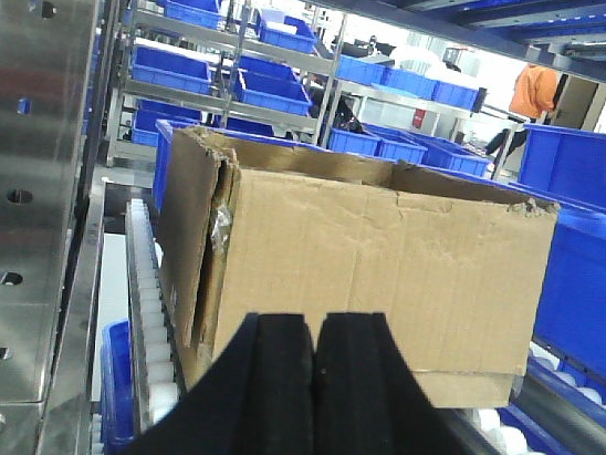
(1) What is the distance between the camera and pixel x=595, y=271?
(A) 134.5 cm (B) 69.7 cm
Solution: (B) 69.7 cm
(2) Along the viewing direction, how far away is the flatter box at x=466, y=388?
(A) 33.8 cm (B) 76.5 cm (C) 50.8 cm (D) 115.2 cm
Solution: (C) 50.8 cm
(3) As seen in the photo, which lies farther from the camera: the large box at x=384, y=250 or pixel x=32, y=66?
(A) the large box at x=384, y=250 (B) pixel x=32, y=66
Solution: (A) the large box at x=384, y=250
(4) Along the viewing direction, how far away is pixel x=147, y=355?
(A) 48.0 cm (B) 79.3 cm
Solution: (A) 48.0 cm
(5) Which sits in front relative to the camera, pixel x=340, y=262 or pixel x=492, y=368?
(A) pixel x=340, y=262 (B) pixel x=492, y=368
Solution: (A) pixel x=340, y=262
(6) For this image, determine the depth of pixel x=210, y=203.
(A) 62.3 cm (B) 27.3 cm (C) 41.3 cm
Solution: (C) 41.3 cm
(7) I'd like the distance from the camera to pixel x=274, y=359.
(A) 17.1 cm (B) 9.8 cm
Solution: (B) 9.8 cm
